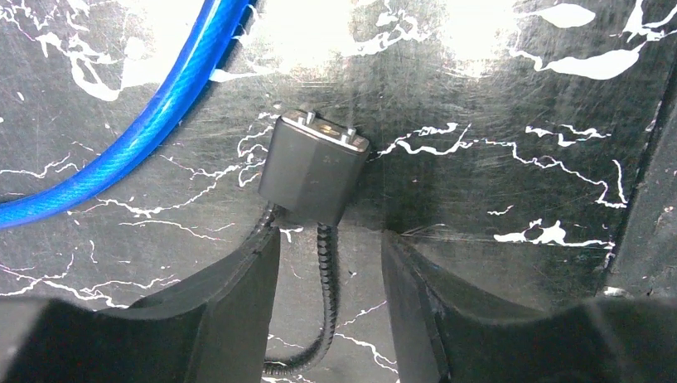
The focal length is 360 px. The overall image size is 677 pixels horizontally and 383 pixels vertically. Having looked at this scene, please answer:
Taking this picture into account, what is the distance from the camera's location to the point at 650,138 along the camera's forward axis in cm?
12.4

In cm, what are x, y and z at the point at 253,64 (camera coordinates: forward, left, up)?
(13.1, 3.1, 4.7)

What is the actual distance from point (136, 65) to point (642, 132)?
0.609 ft

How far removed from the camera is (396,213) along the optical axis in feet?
0.481

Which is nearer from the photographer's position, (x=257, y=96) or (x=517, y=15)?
(x=517, y=15)

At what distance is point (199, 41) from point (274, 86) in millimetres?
29

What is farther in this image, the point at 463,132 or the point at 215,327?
the point at 463,132

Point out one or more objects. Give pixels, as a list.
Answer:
- black ribbed cable (329, 299)

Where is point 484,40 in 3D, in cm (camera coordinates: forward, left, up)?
(11.9, -4.8, 5.0)

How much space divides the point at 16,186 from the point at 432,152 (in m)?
0.191

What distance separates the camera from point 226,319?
0.078m

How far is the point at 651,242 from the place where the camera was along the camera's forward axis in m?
0.139

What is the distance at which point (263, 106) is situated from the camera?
136 mm

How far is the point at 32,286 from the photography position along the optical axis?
19.1 cm

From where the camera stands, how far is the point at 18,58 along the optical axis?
14.1cm

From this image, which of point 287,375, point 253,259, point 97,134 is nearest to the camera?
point 253,259

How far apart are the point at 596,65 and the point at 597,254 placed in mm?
74

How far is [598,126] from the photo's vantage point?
0.409ft
